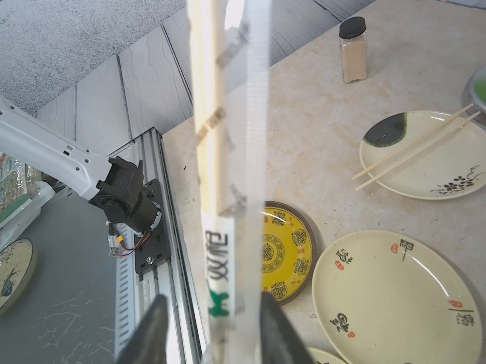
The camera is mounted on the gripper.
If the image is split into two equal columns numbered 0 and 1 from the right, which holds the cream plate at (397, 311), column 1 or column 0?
column 0
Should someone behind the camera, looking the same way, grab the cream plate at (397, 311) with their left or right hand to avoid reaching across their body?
right
